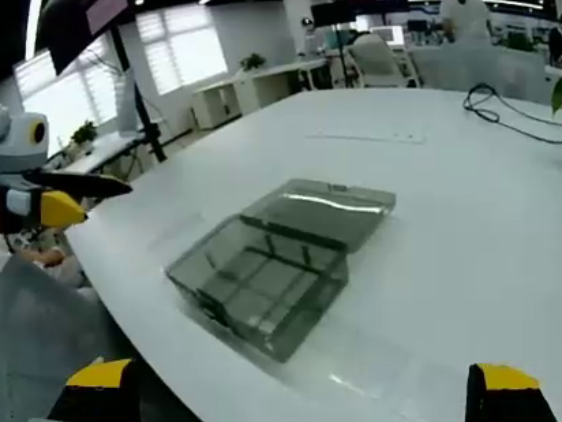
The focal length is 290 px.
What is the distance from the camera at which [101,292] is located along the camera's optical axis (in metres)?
0.371

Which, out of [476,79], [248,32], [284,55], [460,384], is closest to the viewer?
[460,384]

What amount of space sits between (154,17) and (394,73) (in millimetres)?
4410

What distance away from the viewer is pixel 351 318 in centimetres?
23.8

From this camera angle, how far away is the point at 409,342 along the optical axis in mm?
199

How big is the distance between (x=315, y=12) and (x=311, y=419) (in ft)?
12.983

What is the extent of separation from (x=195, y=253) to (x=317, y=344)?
170mm

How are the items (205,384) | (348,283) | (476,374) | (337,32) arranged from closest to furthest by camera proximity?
(476,374) < (205,384) < (348,283) < (337,32)

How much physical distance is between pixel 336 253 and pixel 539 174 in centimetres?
39.6

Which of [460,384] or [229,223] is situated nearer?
[460,384]

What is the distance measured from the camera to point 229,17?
469.3 centimetres

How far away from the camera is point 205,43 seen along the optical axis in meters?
4.572

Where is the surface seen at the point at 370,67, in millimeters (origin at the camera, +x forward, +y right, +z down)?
(1924, 646, -1100)

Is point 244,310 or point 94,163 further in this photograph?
point 94,163

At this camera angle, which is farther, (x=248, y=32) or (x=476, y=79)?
(x=248, y=32)

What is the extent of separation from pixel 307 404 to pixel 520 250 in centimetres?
27.0

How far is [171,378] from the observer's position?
8.85 inches

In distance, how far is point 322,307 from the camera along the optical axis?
243 mm

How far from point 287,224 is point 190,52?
5.265 metres

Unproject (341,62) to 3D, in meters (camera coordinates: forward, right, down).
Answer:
(3.291, 0.729, -1.917)

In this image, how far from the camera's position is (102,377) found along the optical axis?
0.074 meters

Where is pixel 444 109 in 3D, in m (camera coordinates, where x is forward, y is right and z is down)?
(0.692, 0.452, -0.299)

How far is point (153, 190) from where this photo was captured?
2.248 feet
